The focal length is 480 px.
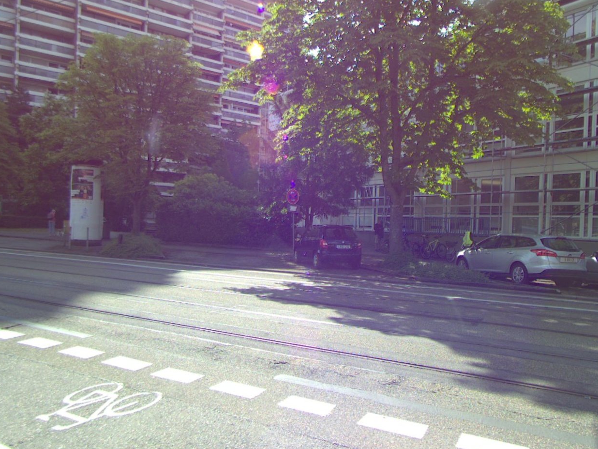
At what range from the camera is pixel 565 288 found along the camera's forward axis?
38.3 ft

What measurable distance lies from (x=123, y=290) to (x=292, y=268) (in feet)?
23.3

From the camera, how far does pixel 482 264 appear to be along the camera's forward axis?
15.0m

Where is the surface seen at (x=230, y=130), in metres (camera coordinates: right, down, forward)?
(-9.66, -12.83, 67.38)

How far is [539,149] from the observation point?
72.5 ft

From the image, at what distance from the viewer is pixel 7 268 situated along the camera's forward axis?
11922 mm

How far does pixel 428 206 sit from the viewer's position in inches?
1109

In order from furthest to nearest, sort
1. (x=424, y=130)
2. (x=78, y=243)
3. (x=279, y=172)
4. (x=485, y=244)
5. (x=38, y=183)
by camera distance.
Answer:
1. (x=38, y=183)
2. (x=78, y=243)
3. (x=279, y=172)
4. (x=424, y=130)
5. (x=485, y=244)

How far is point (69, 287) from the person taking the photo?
29.2 ft

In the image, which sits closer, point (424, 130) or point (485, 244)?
point (485, 244)

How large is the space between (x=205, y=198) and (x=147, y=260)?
13.0 meters

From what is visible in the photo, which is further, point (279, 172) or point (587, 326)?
point (279, 172)

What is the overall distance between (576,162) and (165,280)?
61.2 feet

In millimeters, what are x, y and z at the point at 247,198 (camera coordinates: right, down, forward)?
(-3056, -1464, 28505)

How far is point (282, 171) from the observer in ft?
71.4

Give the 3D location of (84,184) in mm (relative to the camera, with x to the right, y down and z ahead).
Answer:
(-10695, -1894, 23775)

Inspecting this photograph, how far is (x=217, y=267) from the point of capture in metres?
14.2

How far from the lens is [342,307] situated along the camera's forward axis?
25.1ft

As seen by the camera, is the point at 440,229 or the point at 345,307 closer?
the point at 345,307

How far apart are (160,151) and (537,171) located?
17348 millimetres

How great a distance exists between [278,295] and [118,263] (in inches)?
286

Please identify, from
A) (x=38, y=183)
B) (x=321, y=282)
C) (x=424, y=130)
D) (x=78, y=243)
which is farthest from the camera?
(x=38, y=183)

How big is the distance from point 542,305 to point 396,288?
2.94m
